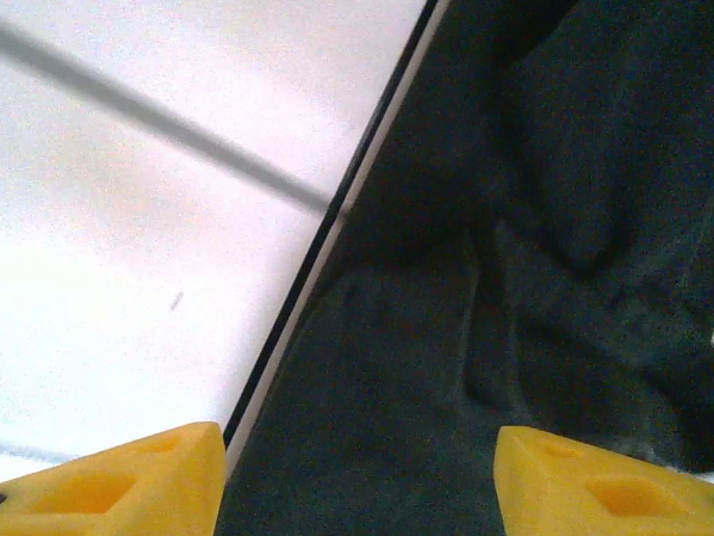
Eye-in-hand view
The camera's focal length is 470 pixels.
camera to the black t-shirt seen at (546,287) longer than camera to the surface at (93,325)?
Yes.
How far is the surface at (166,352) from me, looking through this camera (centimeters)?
14 cm.
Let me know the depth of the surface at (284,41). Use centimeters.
13 cm.
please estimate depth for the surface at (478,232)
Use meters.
0.17 m.
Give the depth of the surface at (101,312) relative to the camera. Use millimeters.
128 mm.
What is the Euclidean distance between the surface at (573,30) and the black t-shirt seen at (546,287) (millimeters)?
91 mm.
